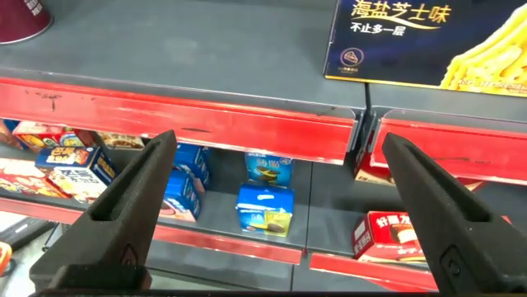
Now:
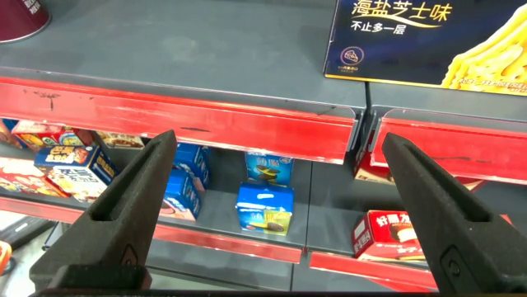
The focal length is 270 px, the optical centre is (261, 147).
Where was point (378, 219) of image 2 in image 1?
[378, 220]
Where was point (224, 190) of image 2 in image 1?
[224, 191]
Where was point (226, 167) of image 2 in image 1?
[227, 168]
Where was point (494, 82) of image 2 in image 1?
[493, 83]
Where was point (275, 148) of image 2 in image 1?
[275, 149]
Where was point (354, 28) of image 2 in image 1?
[354, 29]
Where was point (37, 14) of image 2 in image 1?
[39, 15]
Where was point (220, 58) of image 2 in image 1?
[220, 60]
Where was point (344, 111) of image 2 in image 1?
[344, 112]
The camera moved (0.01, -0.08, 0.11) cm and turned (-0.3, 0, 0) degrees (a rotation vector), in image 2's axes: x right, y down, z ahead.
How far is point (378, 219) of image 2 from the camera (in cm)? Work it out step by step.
Match in image 1: (378, 220)
Lens distortion: small
Without the rotation = (378, 220) rotated by (0.3, 0, 0) degrees = (378, 218)
Shift in y = 218 − 219 = -1 px, too small to triangulate
Depth by eye ≈ 45.9 cm
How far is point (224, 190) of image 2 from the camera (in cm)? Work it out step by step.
Match in image 1: (224, 191)
Lens distortion: small
Without the rotation = (224, 191) rotated by (0.3, 0, 0) degrees = (224, 190)
Shift in x = 224 − 224 = 0 px, too small to triangulate
Depth by eye ≈ 62.1 cm
